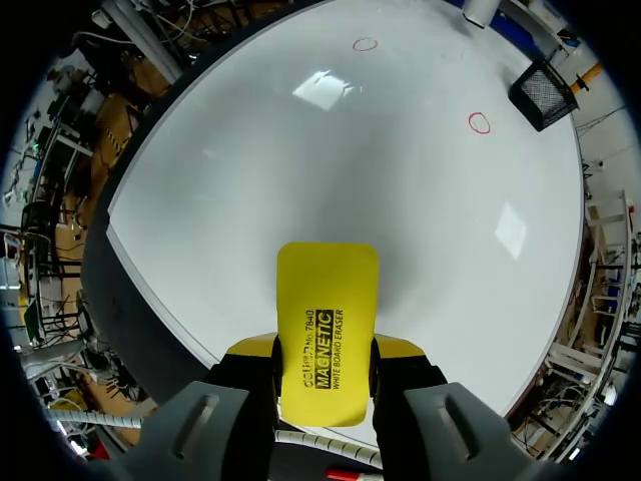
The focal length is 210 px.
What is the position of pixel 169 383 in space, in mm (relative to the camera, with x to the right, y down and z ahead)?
(-173, 153, 147)

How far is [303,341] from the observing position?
3.45 inches

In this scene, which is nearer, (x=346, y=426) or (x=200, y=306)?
(x=346, y=426)

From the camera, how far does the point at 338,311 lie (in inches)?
3.52

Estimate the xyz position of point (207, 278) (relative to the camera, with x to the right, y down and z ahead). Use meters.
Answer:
(-0.096, 0.027, 0.153)

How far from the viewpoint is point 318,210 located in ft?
0.502

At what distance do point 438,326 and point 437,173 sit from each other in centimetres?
12.5

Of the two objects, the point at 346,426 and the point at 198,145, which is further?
the point at 198,145

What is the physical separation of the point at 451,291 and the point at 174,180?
0.267 metres

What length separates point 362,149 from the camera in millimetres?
155

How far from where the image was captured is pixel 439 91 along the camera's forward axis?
15.8cm

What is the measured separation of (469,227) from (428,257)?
0.049 metres

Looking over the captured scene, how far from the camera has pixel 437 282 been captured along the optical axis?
0.479ft

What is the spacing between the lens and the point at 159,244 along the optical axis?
0.157 meters

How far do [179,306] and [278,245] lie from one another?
11.2 cm

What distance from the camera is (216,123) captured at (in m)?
0.163

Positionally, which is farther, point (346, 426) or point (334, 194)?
point (334, 194)

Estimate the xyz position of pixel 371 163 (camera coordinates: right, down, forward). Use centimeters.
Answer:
(3.5, -6.4, 15.4)

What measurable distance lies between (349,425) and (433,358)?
0.099 meters

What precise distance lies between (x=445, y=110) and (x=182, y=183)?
10.50 inches

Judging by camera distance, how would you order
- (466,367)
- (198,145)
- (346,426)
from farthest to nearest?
(198,145) → (466,367) → (346,426)

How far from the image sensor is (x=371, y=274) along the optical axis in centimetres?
9.2

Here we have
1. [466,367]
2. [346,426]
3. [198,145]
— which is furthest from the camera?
[198,145]
